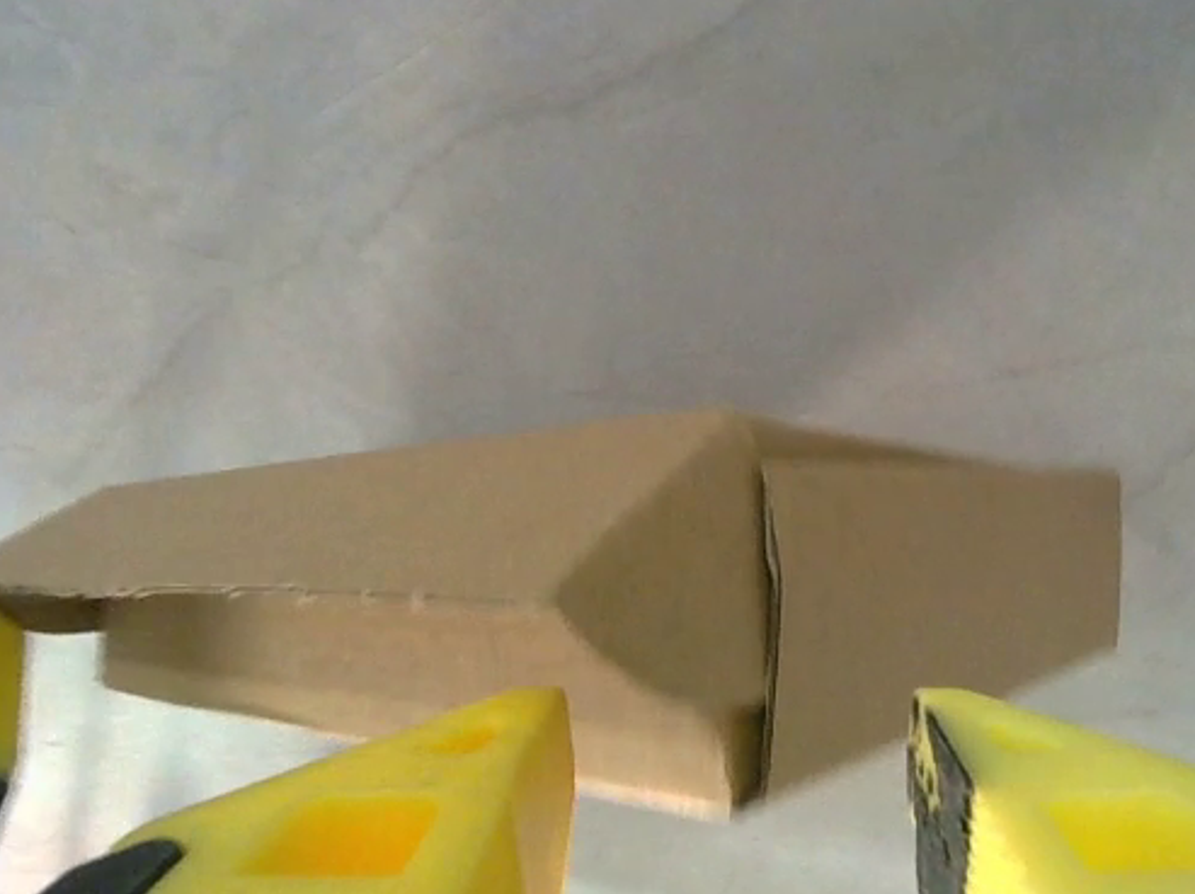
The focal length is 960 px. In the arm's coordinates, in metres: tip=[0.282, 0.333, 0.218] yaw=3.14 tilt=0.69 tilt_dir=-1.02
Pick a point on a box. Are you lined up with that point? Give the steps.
Box: at (738, 587)
Spot straight below the gripper: (878, 651)
Gap right in the image: about -0.011 m
Gap up in the image: about 0.012 m
Image right, in the arm's axes = (cos(yaw), sin(yaw)) = (cos(3.14), sin(3.14)) = (-1.000, 0.002)
Image up, in the arm's axes = (-sin(yaw), cos(yaw)) = (-0.002, -1.000)
Move = gap right * image right + gap up * image up = -0.011 * (-1.000, 0.002) + 0.012 * (-0.002, -1.000) = (0.011, -0.012) m
Goal = tip + move = (0.282, 0.333) + (0.011, -0.012) = (0.293, 0.321) m
Distance to move = sqrt(0.011^2 + (-0.012)^2) = 0.016 m
Lined up (within 0.02 m)? 0.016 < 0.02, so yes
